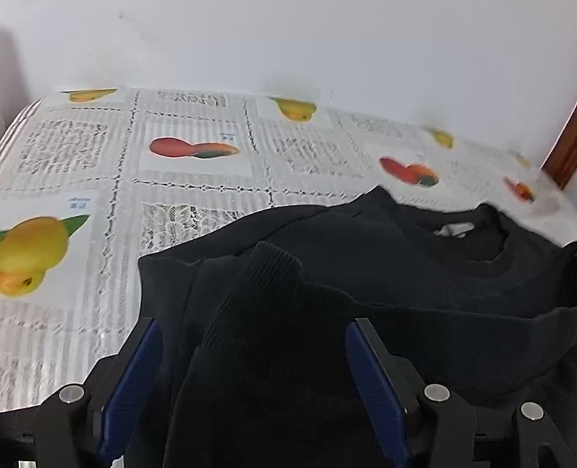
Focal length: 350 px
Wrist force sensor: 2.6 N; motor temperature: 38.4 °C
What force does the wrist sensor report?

It reports 2.6 N.

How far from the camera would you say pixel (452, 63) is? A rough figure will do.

around 438 mm

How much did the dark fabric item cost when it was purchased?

The photograph does not show what the fabric item cost.

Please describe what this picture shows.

The picture shows a dark piece of fabric, apparently a garment, lying on a white surface patterned with text and colourful fruit-like shapes, with the blue-tipped fingers of a gripper in the foreground.

